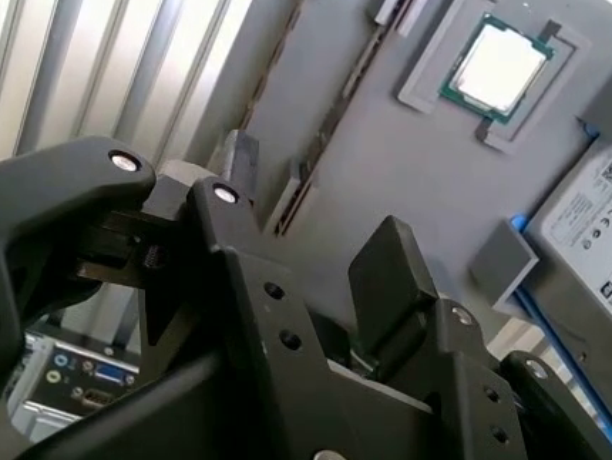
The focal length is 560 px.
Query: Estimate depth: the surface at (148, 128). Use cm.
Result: 26.4 cm.
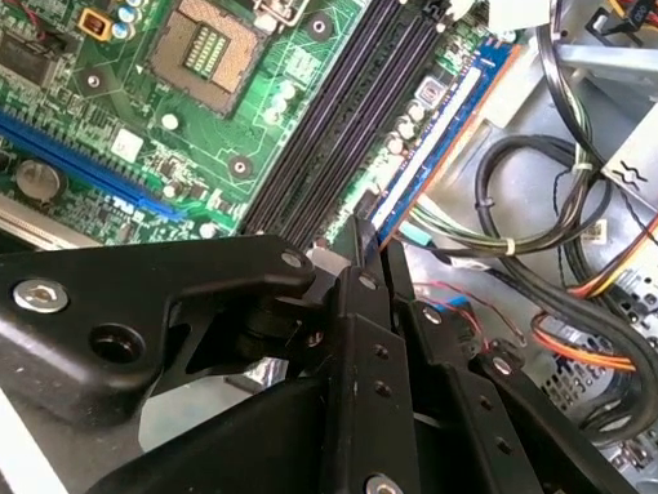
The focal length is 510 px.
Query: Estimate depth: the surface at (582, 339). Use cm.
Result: 29.6 cm.
